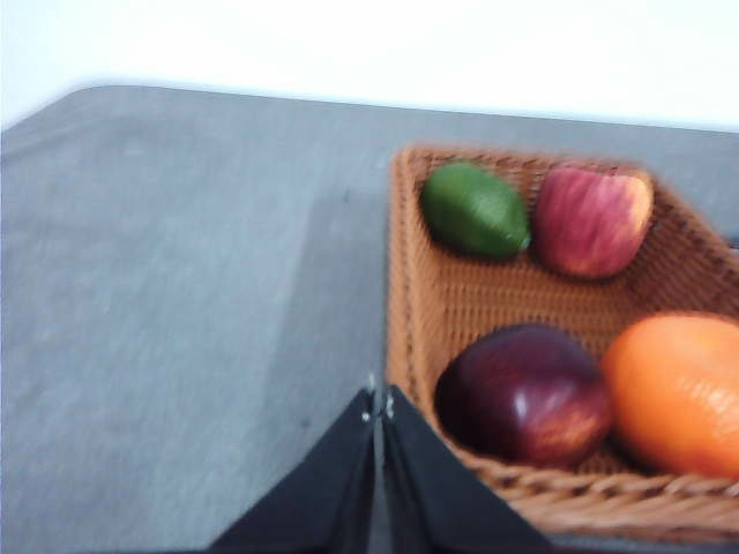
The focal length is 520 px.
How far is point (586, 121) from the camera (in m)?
0.72
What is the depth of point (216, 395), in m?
0.27
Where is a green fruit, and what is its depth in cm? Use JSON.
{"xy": [475, 210], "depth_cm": 34.3}
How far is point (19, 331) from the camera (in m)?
0.29
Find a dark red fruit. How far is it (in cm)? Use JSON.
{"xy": [525, 395], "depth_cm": 19.4}
